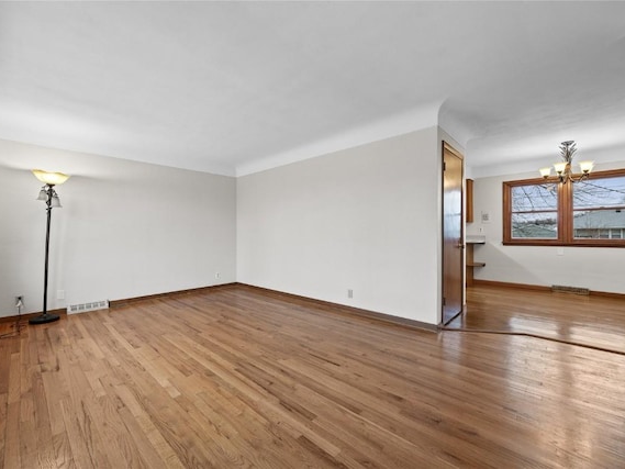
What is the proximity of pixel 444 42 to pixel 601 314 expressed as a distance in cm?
438

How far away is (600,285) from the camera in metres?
5.32

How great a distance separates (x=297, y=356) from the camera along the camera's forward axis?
2656mm

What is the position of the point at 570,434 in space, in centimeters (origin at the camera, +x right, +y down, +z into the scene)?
(145, 113, 167)

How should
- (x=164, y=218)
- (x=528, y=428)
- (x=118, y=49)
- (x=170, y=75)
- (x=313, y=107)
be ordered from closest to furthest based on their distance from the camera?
(x=528, y=428), (x=118, y=49), (x=170, y=75), (x=313, y=107), (x=164, y=218)

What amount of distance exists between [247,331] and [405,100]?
314 cm

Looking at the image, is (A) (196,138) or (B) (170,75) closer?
(B) (170,75)

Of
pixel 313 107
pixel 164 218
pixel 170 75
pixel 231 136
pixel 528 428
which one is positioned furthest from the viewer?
pixel 164 218

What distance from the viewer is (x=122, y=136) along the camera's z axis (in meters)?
3.99

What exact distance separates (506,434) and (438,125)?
2.98 metres

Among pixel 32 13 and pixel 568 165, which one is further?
pixel 568 165

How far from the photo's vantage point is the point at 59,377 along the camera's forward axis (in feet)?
7.18

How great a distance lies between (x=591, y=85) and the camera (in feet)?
9.51

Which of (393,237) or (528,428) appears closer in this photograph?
(528,428)

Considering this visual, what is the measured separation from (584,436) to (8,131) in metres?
6.24

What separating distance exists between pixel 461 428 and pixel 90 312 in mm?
4716

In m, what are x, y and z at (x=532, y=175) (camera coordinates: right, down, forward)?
(4.45, -1.21, 6.01)

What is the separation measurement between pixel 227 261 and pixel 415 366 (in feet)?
14.6

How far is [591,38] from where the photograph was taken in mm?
2194

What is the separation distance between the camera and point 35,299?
12.1 ft

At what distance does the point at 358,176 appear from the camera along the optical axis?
13.4 ft

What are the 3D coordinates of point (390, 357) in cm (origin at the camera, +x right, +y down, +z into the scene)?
(71, 113, 266)

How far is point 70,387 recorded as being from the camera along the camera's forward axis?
6.75 feet
